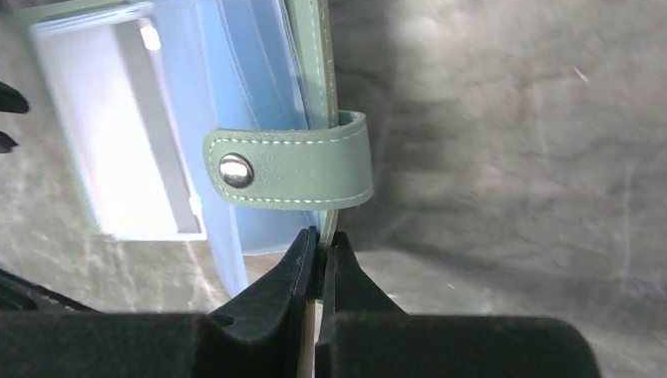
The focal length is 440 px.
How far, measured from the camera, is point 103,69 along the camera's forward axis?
0.553 feet

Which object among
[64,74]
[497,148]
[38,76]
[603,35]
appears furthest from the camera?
[38,76]

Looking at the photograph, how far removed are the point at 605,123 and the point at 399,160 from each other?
57 millimetres

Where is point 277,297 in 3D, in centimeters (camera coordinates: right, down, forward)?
(-1.1, 2.1, 8.7)

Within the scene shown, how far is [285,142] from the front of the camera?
0.107 metres

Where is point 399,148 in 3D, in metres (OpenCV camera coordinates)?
(0.021, -0.013, 0.136)

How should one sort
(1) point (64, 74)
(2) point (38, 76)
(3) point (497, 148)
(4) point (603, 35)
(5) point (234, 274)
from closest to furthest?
1. (4) point (603, 35)
2. (3) point (497, 148)
3. (5) point (234, 274)
4. (1) point (64, 74)
5. (2) point (38, 76)

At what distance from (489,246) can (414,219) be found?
0.025 meters

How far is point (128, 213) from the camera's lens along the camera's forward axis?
0.201 meters

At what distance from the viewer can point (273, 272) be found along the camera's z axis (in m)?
0.102

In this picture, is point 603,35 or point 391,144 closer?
point 603,35

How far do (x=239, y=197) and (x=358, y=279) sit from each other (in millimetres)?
40

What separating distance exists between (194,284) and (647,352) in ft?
0.646

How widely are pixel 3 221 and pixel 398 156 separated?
352mm

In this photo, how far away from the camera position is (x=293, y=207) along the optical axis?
0.114m

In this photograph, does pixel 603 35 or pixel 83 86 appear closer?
pixel 603 35

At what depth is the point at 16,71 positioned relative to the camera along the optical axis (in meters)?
0.241

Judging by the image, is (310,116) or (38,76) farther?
(38,76)

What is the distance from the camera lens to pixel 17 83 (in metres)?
0.246

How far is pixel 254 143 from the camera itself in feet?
0.355

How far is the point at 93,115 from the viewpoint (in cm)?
18.2

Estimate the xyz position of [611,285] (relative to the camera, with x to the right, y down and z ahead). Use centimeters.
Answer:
(7.7, 2.7, 11.8)

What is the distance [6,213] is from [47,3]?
0.207m
